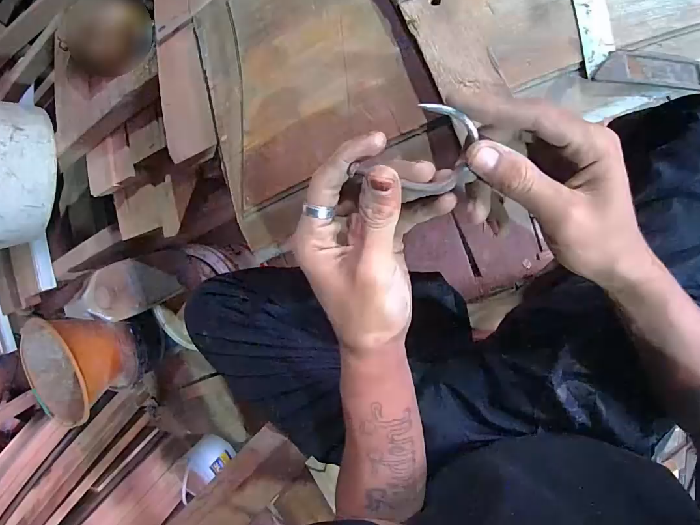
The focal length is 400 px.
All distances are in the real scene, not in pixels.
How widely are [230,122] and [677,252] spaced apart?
1.354 feet

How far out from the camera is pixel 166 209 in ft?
2.001

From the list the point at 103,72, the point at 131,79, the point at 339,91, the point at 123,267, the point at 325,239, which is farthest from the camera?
the point at 123,267

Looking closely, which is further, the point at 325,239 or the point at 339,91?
the point at 339,91

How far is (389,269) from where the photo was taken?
0.760 feet

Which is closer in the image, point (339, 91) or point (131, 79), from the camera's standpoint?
point (339, 91)

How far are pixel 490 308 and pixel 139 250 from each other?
0.765m

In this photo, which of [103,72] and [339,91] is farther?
[103,72]

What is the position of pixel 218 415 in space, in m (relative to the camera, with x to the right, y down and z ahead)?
(-0.483, 0.558, 1.335)

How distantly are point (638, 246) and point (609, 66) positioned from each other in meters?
0.143

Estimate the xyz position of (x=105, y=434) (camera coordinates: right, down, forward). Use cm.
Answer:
(-97.2, 68.2, 126.3)

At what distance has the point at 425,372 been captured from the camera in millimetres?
400

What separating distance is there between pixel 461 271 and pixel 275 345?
24.68 inches

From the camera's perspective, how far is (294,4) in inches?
11.83

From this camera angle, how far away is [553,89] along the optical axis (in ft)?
0.829

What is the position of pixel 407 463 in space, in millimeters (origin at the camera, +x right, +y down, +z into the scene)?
(48, 176, 317)

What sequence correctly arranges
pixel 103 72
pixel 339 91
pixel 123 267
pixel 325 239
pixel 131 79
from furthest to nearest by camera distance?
pixel 123 267 → pixel 103 72 → pixel 131 79 → pixel 339 91 → pixel 325 239

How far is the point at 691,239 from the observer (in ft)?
0.774

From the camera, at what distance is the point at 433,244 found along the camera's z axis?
3.247 feet

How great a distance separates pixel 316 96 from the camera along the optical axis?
1.018ft

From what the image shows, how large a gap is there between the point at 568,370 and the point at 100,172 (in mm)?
712

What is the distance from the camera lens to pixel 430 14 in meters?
0.251

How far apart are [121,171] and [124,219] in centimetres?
10.7
